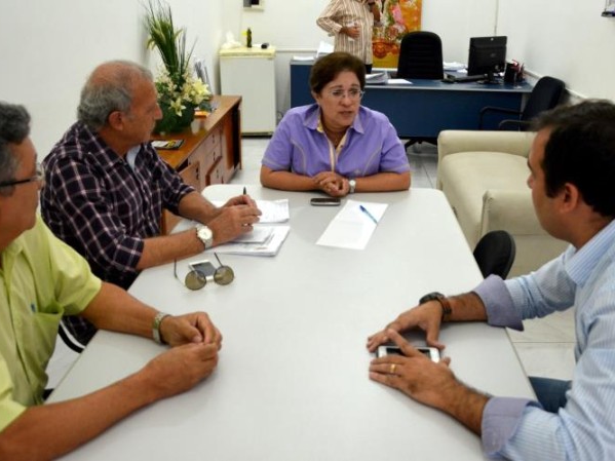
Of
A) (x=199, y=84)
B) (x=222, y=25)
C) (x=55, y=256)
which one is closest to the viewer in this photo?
(x=55, y=256)

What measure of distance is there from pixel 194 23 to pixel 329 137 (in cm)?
337

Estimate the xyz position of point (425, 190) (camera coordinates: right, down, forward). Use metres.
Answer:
(0.51, -0.17, 2.54)

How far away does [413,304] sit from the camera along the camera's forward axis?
63.6 inches

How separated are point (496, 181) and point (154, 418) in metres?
3.09

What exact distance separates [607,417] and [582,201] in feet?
1.40

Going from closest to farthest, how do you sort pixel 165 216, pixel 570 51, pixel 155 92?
pixel 155 92 → pixel 165 216 → pixel 570 51

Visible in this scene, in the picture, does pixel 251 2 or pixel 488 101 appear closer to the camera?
pixel 488 101

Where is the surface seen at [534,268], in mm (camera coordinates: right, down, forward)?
(1217, 204, 3170)

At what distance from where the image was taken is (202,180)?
400 cm

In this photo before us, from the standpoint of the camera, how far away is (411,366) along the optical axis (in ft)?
4.18

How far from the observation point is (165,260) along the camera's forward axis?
186 cm

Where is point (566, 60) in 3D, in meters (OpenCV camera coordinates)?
(2.10, -1.38, 4.78)

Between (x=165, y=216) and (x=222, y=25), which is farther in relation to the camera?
(x=222, y=25)

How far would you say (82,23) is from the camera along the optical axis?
3084mm

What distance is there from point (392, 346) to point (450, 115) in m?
4.55

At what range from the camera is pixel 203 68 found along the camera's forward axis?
17.4 feet

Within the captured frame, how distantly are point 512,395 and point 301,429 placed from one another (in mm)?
457

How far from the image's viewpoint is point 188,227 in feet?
7.24

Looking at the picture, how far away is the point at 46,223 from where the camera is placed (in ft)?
6.15

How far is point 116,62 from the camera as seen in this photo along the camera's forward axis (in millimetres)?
1962

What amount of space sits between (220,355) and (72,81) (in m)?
2.14

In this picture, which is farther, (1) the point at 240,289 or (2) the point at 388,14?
(2) the point at 388,14
